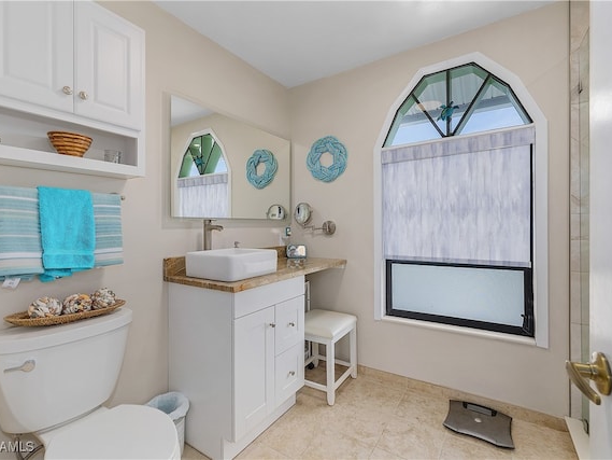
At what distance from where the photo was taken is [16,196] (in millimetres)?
1178

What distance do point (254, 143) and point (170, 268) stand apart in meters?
1.21

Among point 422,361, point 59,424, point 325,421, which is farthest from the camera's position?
point 422,361

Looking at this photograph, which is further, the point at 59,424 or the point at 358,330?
the point at 358,330

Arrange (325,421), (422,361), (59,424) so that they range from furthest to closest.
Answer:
(422,361), (325,421), (59,424)

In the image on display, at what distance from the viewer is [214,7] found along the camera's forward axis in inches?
70.5

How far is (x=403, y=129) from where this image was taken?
2333 millimetres

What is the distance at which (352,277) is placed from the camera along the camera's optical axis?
2.50 m

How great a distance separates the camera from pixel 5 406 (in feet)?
3.65

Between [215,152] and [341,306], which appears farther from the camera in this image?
[341,306]

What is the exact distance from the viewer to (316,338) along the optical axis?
2103mm

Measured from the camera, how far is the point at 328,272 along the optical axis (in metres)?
2.63

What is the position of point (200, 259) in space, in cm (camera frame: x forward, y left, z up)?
(172, 62, -17)

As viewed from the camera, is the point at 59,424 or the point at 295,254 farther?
the point at 295,254

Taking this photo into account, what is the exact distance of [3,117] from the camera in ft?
4.02

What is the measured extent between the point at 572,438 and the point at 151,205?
8.96 feet

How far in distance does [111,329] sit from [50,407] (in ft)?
1.11

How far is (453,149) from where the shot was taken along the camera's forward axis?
2.10m

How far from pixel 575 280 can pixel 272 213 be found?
2120mm

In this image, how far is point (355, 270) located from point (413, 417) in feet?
3.53

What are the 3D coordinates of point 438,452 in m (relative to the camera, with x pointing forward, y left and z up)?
(1.63, -0.73, -1.23)

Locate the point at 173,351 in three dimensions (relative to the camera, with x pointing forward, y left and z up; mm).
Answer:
(1781, 800, -735)

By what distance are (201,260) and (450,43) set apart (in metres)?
2.26
